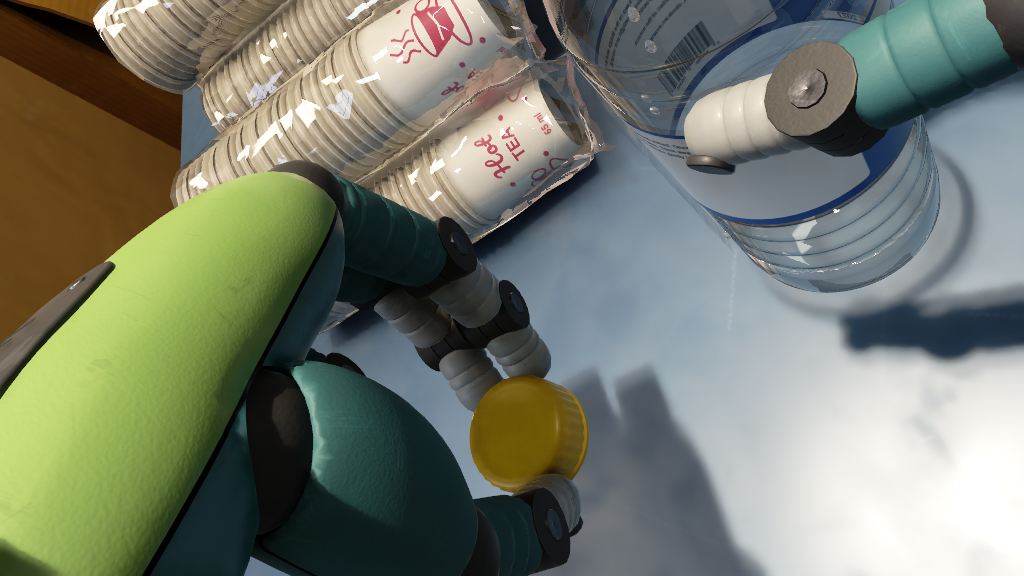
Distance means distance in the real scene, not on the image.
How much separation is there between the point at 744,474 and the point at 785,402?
1.07 inches

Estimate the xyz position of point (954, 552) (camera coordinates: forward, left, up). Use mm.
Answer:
(199, -121, -72)

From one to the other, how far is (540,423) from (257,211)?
98 millimetres

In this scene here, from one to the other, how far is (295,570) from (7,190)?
61.6 centimetres

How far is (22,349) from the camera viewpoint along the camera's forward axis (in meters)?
0.09

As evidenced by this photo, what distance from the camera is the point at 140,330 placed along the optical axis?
88 millimetres

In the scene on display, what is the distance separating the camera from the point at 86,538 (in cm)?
6.9

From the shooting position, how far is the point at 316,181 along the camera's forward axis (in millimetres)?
138

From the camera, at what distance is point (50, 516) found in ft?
0.23

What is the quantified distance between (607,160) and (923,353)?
146mm

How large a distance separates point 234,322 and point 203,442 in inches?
0.75

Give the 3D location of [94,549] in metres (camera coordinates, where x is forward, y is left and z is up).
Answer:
(0.069, 0.040, -0.025)

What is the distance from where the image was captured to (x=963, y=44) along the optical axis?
0.359ft

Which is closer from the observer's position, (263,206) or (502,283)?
(263,206)

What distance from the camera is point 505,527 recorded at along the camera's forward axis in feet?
0.45

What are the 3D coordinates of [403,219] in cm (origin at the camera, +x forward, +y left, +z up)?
(15.9, 2.4, 1.5)

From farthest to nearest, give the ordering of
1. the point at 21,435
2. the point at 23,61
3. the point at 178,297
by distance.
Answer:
the point at 23,61 > the point at 178,297 > the point at 21,435

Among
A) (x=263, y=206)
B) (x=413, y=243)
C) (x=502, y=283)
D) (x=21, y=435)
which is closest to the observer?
(x=21, y=435)

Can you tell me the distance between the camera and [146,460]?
77mm

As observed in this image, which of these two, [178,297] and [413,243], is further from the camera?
[413,243]

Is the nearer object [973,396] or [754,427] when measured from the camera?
[973,396]

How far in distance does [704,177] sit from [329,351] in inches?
9.84

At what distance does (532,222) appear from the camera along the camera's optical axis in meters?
0.33
